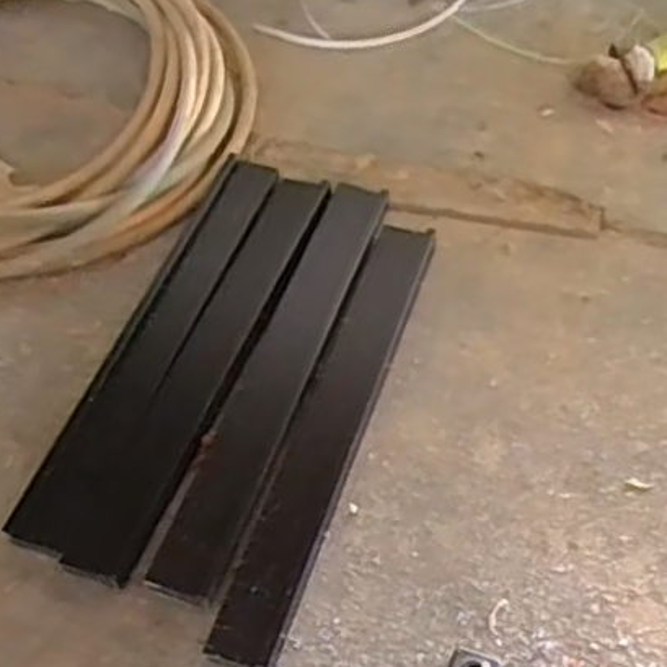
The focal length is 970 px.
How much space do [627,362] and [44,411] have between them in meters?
0.429

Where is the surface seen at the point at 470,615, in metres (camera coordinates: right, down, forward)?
(0.089, 0.183, 0.605)

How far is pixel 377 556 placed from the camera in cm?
63.6

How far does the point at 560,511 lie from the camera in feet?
2.139

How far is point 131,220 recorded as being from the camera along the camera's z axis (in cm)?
79.8

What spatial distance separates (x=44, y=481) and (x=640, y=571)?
1.339 ft

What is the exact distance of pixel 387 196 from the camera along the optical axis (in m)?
0.818

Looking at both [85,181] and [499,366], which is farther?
[85,181]

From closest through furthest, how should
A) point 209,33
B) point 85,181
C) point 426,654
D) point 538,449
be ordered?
1. point 426,654
2. point 538,449
3. point 85,181
4. point 209,33

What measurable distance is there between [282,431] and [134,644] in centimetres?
18.1

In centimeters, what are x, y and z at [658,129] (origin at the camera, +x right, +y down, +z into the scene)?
(27.6, -16.7, 86.9)

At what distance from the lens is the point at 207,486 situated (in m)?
0.656

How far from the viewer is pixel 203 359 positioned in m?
0.728

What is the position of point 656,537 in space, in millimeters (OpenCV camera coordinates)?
(216, 137, 634)

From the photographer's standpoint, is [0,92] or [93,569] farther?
[0,92]

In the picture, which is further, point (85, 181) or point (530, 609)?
point (85, 181)

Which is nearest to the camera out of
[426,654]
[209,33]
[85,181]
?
[426,654]

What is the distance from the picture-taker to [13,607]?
2.033 ft

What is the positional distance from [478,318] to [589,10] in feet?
1.247

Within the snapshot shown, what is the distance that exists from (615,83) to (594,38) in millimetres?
89

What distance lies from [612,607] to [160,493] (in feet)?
1.018

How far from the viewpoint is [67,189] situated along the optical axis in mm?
810

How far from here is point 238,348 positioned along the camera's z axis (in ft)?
2.400
